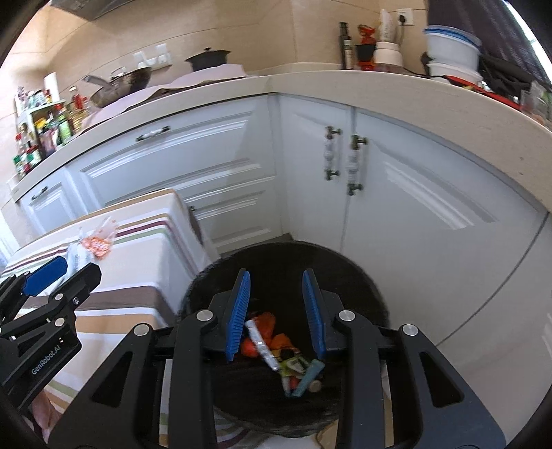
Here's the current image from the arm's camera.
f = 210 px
The estimated depth of the black trash bin seen at [286, 257] from the camera is 34.2 cm.
The beige counter seen at [380, 90] sits 21.8 cm from the camera.
Pixel [425, 94] lies at roughly 15.6 cm from the camera.
